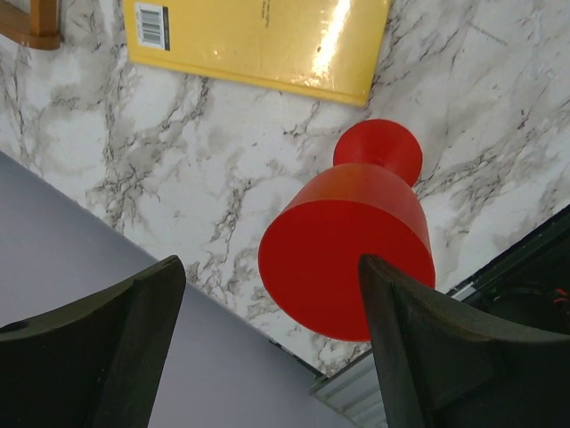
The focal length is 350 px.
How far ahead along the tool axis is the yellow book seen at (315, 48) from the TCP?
It's 0.183 metres.
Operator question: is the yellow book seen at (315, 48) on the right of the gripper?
yes
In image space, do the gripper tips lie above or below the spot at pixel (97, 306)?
In the image, the gripper tips are above the spot at pixel (97, 306).
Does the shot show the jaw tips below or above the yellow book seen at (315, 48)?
In the shot, the jaw tips are below the yellow book seen at (315, 48).
